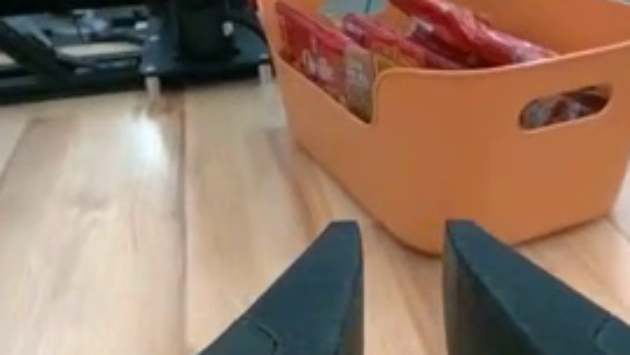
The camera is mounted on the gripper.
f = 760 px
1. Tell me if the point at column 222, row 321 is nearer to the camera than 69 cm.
yes
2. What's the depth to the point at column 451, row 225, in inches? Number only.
4.3
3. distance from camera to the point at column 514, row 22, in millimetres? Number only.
554
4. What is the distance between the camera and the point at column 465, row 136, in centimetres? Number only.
38.1
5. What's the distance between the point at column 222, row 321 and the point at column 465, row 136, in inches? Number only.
6.2
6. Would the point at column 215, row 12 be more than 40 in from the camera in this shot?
no
